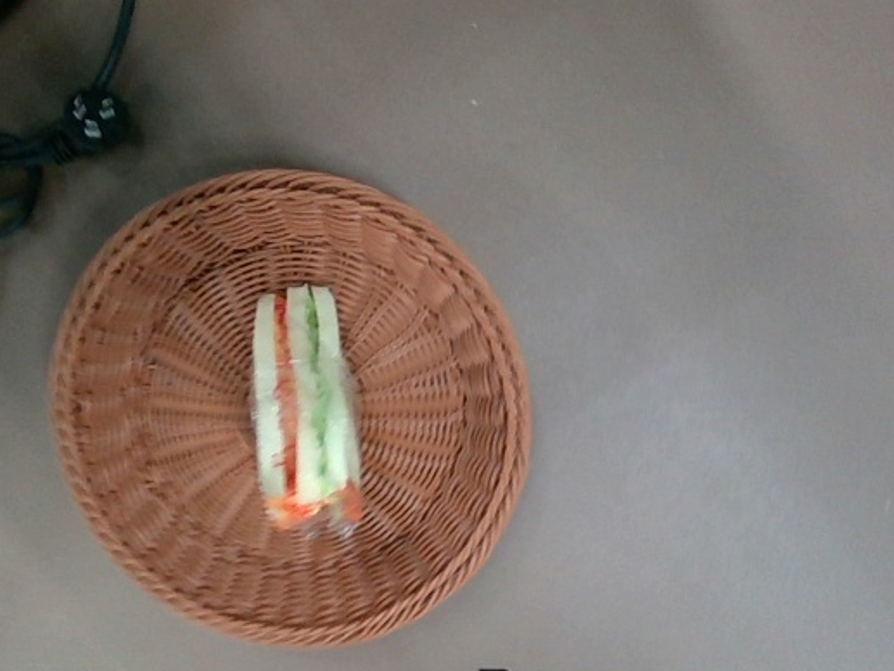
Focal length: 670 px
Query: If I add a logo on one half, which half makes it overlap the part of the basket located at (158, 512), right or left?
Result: left
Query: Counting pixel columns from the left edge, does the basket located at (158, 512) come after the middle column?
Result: no
